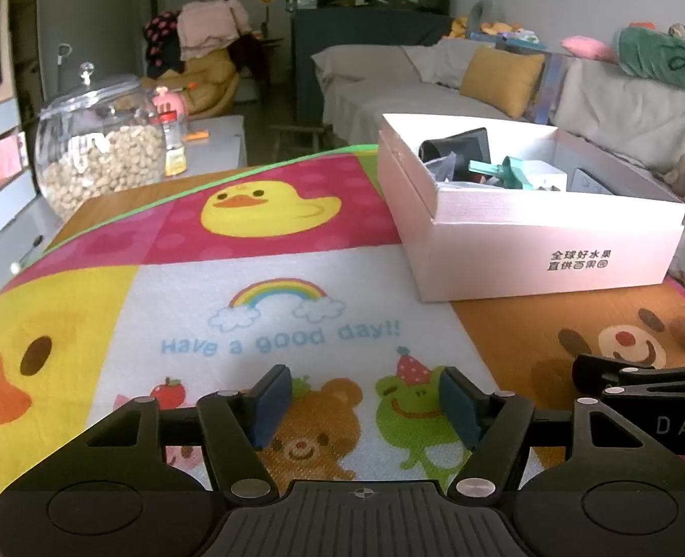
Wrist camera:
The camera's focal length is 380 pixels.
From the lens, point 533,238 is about 19.0 cm away.
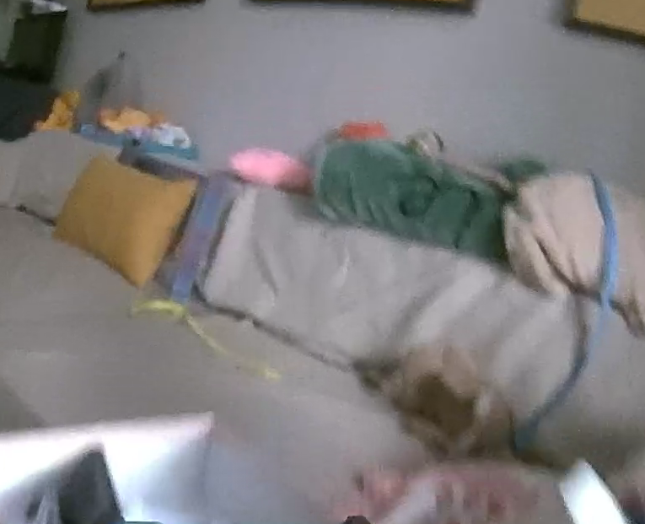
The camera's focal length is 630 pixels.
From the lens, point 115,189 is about 147.3 cm away.
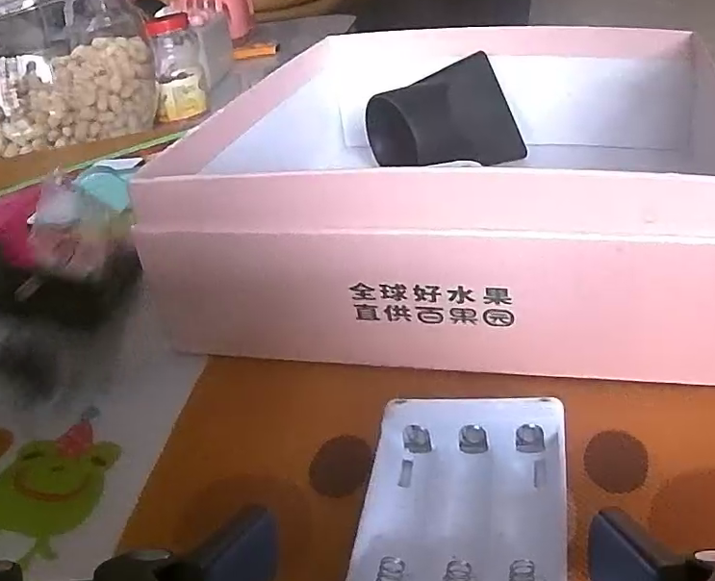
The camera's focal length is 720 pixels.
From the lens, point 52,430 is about 23.0 cm away.
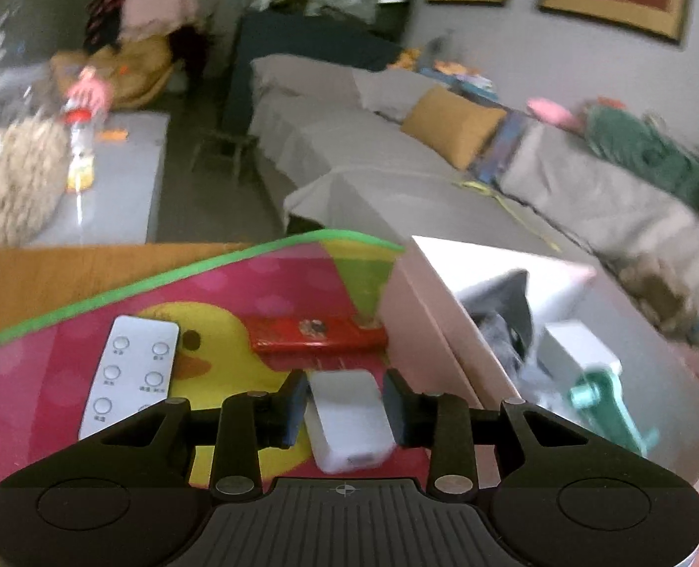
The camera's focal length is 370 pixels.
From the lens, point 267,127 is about 146.0 cm away.
